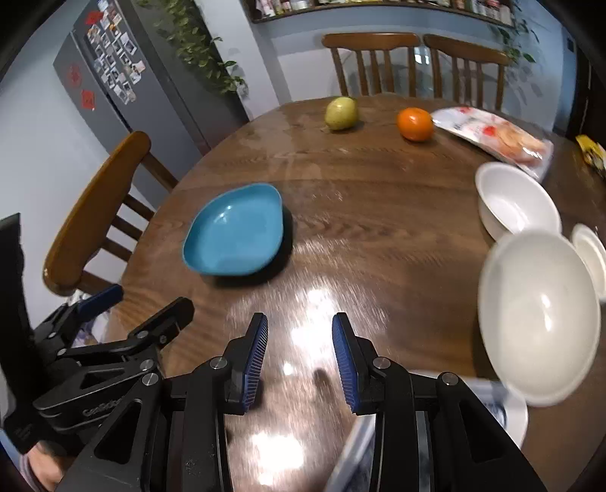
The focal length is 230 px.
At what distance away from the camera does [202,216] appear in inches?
11.87

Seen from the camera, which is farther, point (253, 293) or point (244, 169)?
point (244, 169)

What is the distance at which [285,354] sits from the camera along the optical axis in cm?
20.2

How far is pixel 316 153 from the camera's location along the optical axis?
352 mm

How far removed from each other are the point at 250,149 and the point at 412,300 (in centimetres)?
39.2

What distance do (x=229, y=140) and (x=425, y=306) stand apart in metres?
0.51

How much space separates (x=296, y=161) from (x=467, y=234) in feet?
0.89

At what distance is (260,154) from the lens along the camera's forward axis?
15.55 inches

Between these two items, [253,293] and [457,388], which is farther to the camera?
[253,293]

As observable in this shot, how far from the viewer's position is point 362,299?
212 mm

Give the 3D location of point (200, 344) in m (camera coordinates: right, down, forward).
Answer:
(-0.110, 0.095, 0.227)

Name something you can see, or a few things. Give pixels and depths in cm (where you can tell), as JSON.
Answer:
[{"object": "smaller white bowl", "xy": [514, 196]}, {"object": "blue plate", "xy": [237, 230], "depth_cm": 29.3}, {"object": "large white bowl", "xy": [537, 314]}, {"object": "small white cup", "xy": [590, 253]}, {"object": "blue-patterned square plate", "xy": [508, 413]}]

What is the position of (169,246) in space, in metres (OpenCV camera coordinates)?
(-0.208, -0.018, 0.327)

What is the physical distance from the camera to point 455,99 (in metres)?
0.74

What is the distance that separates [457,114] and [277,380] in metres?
0.52

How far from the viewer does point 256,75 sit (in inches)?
37.72

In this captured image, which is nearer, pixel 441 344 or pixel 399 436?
pixel 399 436

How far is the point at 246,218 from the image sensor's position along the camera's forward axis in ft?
0.98
